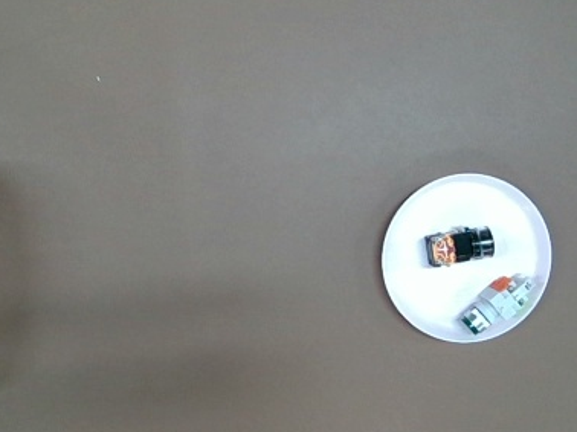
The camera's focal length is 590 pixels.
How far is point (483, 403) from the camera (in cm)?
67.3
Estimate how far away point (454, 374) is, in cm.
67.0
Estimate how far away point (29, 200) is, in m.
0.653
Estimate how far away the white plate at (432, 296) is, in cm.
63.9
